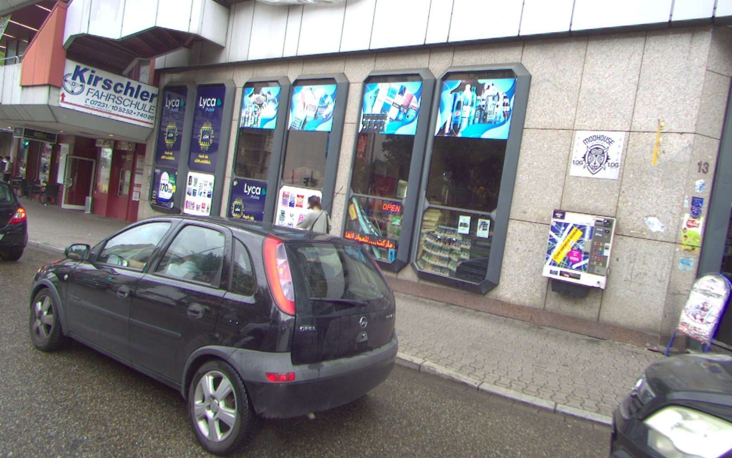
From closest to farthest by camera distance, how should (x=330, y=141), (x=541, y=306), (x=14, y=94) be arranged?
(x=541, y=306) < (x=330, y=141) < (x=14, y=94)

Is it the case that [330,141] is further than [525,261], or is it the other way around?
[330,141]

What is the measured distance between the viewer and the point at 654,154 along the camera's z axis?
20.3 ft

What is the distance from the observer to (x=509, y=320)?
7261mm

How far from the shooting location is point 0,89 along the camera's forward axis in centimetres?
1474

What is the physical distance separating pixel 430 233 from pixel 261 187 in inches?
189

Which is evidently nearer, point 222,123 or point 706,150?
point 706,150

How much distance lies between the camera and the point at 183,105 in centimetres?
1361

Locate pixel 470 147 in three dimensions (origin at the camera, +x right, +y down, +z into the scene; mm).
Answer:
(4059, -3036, 17039)

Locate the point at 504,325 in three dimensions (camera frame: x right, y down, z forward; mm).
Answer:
(2227, 1488, 6960)

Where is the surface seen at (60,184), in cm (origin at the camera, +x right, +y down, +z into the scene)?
(-1255, -176, 1909)

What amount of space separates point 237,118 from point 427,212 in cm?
656

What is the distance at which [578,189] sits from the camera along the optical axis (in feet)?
22.4

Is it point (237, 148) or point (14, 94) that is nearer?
point (237, 148)

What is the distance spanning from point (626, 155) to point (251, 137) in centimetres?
914

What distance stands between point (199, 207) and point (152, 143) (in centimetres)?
372

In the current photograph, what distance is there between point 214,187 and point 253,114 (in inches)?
92.1

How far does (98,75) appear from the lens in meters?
13.3

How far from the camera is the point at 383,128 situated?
9.01 meters

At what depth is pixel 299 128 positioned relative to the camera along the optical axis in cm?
1055

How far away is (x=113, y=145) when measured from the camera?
17.4 m

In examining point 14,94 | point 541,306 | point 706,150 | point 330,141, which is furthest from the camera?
point 14,94

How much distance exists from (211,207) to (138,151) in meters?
6.40
